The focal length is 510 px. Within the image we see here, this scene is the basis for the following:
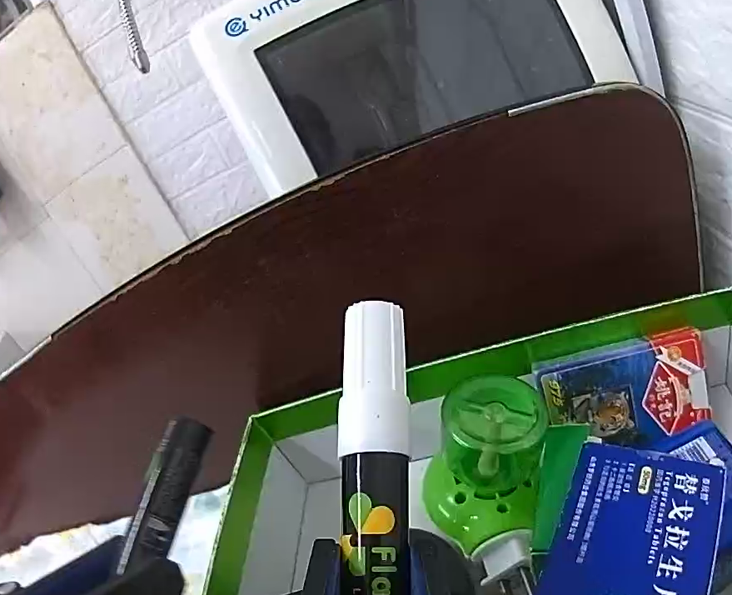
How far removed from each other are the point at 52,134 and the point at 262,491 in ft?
2.364

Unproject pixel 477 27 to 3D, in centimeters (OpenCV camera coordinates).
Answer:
(5.7, -15.0, 24.8)

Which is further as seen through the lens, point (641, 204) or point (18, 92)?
point (18, 92)

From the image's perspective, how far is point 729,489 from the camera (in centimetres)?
14.7

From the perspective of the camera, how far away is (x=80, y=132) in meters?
0.694

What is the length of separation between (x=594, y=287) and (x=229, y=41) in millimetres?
238

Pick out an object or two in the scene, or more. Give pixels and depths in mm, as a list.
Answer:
- blue tablet carton [628,568]: 125 mm
- Flash Color chalk marker [373,519]: 107 mm
- red-and-white pack [679,372]: 214 mm
- green plug-in vaporizer [488,460]: 191 mm

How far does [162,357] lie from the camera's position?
273mm

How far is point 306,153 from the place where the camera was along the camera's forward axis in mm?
269

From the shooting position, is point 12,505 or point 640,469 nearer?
point 640,469

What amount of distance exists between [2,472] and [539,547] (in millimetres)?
386

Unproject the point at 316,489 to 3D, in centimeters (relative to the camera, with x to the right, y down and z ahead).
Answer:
(-3.2, 12.1, 30.9)

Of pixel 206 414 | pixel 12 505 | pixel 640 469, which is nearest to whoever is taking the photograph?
pixel 640 469

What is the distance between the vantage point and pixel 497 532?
20.0cm

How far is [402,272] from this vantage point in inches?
10.08

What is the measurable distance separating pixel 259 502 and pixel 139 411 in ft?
0.325

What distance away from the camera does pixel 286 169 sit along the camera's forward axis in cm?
27.1

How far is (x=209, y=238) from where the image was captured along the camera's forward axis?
0.245 m
